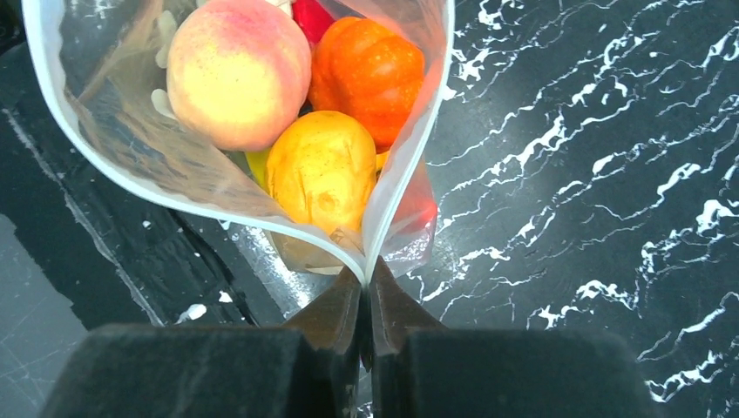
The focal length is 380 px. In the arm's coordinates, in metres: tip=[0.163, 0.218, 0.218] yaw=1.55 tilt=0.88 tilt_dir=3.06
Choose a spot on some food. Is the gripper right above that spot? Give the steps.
Food: at (240, 50)
Where the gripper would land: (350, 234)
Offset right in the picture ≈ -0.056 m
Offset up in the picture ≈ 0.096 m
Picture right, in the arm's axes = (cos(yaw), sin(yaw)) = (cos(1.55), sin(1.55)) = (0.021, 1.000)
Picture up, in the arm's axes = (-sin(yaw), cos(yaw)) = (-1.000, 0.021)
Move = offset right × picture right + offset up × picture up = -0.056 × (0.021, 1.000) + 0.096 × (-1.000, 0.021) = (-0.097, -0.054) m
Target = tip + move = (0.163, 0.218) + (-0.097, -0.054) = (0.066, 0.164) m
Distance to move = √((-0.097)² + (-0.054)²) = 0.111 m
Lined up (within 0.02 m)? 0.111 ≥ 0.02, so no
